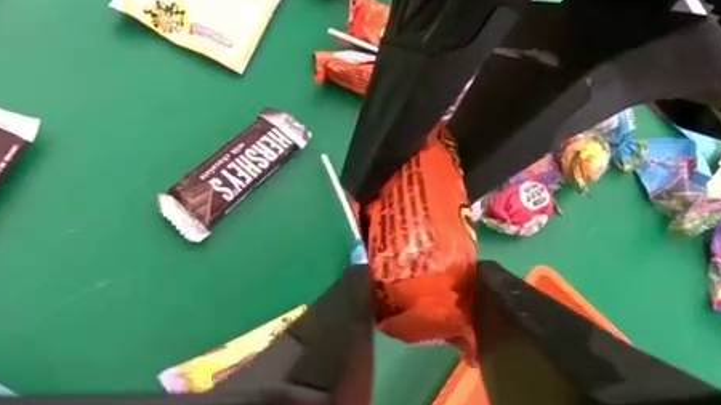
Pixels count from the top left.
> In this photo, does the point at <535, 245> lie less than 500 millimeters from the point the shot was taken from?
yes
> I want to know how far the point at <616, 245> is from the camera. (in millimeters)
roughly 340 millimeters
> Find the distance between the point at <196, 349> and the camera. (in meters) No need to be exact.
roughly 0.24 meters
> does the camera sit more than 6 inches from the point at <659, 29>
no
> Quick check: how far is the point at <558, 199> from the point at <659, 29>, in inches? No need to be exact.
roughly 10 inches
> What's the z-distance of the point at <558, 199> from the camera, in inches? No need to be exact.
roughly 13 inches
